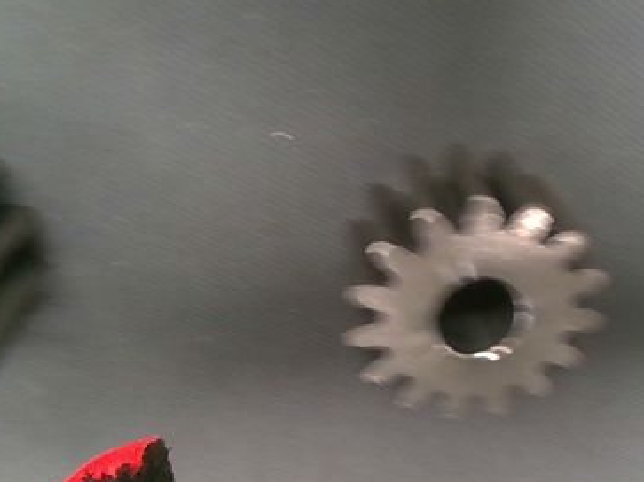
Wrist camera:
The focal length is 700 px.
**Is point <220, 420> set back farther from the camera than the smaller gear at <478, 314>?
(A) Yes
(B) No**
A

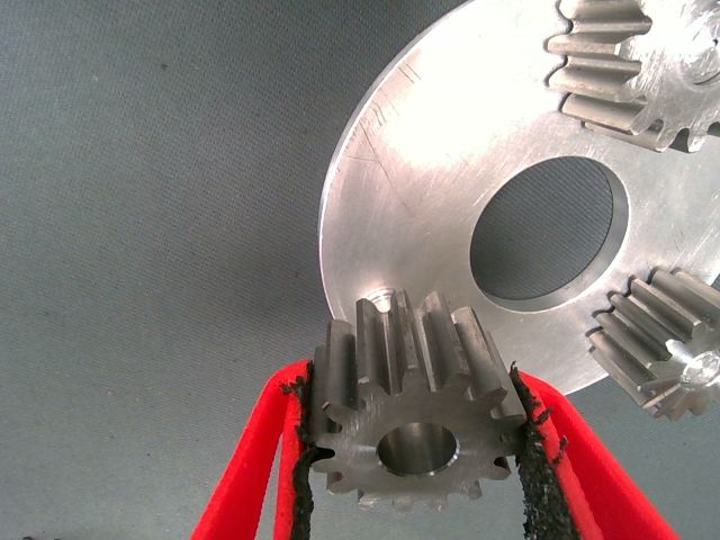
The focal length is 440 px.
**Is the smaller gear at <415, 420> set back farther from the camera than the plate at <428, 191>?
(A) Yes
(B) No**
B

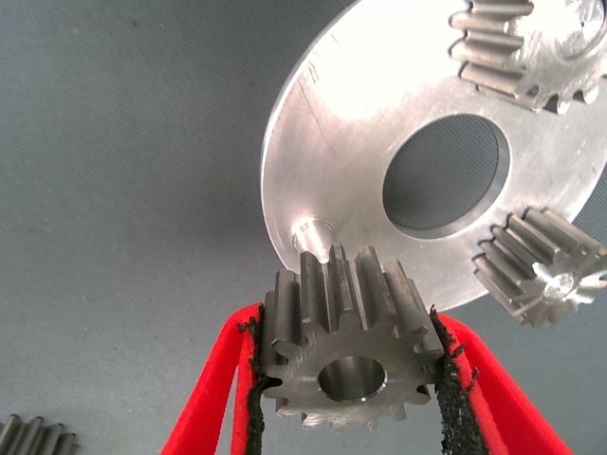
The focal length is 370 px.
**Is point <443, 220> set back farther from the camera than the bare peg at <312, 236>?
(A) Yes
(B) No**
A

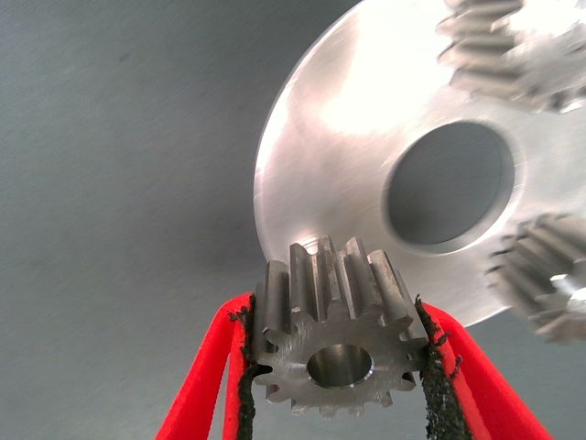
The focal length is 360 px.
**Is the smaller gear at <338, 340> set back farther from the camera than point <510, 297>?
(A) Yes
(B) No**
B

